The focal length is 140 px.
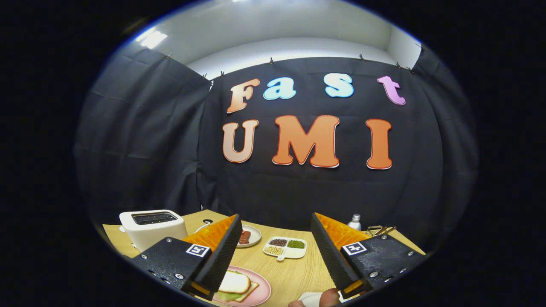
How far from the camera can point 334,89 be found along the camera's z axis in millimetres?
740

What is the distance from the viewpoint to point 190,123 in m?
1.03

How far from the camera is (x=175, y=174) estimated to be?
909mm

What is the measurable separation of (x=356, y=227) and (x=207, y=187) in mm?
1111

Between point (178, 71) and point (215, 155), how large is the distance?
1.03m

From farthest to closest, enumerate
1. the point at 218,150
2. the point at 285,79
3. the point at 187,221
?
1. the point at 218,150
2. the point at 285,79
3. the point at 187,221

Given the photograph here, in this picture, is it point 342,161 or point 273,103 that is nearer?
point 342,161

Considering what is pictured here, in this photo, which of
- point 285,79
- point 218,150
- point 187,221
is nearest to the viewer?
point 187,221

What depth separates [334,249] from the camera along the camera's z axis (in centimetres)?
7.1

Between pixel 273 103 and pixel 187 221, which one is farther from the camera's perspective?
pixel 273 103

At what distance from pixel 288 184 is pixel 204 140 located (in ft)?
2.77

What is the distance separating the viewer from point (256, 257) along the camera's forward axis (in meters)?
0.38

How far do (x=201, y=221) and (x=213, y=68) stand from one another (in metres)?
1.82

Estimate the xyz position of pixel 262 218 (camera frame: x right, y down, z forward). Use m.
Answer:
(-0.097, 0.447, 0.849)

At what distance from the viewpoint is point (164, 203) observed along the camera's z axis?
79.5cm

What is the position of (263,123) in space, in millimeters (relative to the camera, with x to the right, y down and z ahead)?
(-89, -269, 897)

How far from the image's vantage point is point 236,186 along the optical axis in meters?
0.95

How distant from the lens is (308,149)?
0.77 m

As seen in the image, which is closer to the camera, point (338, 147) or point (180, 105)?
point (338, 147)

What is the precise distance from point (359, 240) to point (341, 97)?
0.88m

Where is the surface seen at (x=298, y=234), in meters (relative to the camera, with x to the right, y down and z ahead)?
(0.103, 0.423, 0.587)

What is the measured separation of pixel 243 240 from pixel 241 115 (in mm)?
918

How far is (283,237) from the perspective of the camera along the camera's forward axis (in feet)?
1.76
